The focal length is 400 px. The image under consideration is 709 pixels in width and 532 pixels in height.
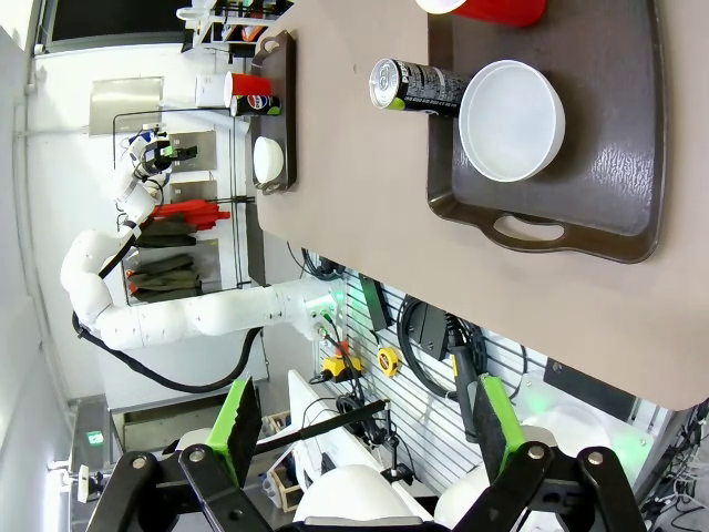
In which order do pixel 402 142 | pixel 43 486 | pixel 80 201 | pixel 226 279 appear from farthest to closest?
pixel 226 279 > pixel 80 201 > pixel 43 486 > pixel 402 142

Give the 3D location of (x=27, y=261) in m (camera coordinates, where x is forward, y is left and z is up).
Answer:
(3.040, 3.328, 0.139)

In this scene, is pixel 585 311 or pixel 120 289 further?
pixel 120 289

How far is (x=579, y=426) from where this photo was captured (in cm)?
47.3

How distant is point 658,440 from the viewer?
38.6 cm

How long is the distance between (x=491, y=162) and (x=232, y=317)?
31.15 inches

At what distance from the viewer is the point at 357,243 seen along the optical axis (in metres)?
0.704

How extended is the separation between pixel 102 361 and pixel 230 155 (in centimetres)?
270.5

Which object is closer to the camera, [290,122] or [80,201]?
[290,122]

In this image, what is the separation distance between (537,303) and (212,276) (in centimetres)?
417.9

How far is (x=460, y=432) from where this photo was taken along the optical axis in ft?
2.487

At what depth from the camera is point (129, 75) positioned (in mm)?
3165

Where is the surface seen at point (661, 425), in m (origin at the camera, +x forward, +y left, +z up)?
(0.387, -0.387, -0.193)

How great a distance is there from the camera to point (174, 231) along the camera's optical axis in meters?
3.811

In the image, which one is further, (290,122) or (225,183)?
(225,183)

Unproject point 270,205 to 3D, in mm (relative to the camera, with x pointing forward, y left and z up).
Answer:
(1103, 251, 195)

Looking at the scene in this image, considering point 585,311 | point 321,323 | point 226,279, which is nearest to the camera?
point 585,311

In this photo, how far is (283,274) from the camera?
3.521 m

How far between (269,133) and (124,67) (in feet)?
11.214

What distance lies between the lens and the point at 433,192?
479 millimetres

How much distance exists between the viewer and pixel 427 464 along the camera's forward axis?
0.876m

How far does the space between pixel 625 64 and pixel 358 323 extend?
2.853ft

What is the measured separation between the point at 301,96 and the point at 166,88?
344.7 cm
